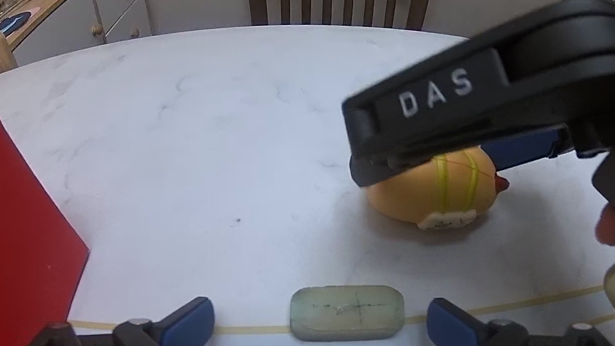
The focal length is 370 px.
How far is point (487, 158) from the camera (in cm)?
17.3
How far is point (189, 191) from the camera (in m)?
0.198
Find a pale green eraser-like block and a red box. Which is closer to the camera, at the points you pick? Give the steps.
Pale green eraser-like block: pixel (337, 312), depth ≈ 14.6 cm
Red box: pixel (8, 259), depth ≈ 10.5 cm
Depths: 10.5 < 14.6
Closer: red box
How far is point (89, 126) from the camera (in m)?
0.232
